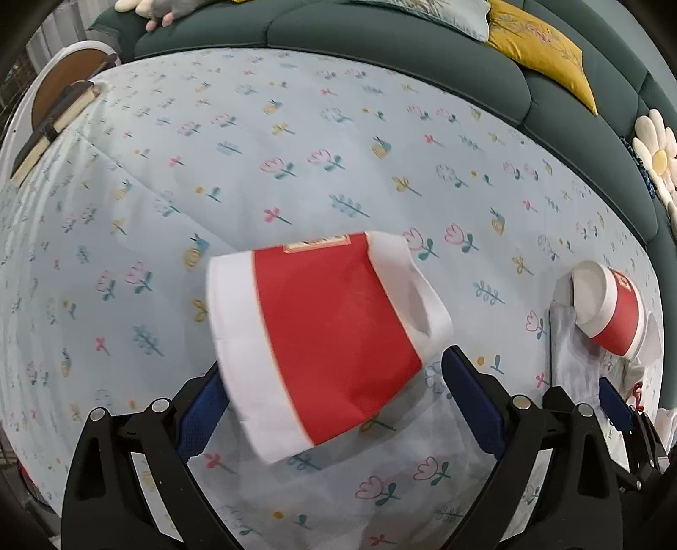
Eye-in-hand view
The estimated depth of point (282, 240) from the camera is 135 mm.
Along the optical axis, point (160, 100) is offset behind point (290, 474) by 80 mm.
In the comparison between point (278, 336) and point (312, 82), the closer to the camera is point (278, 336).
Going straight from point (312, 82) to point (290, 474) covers 286 mm.
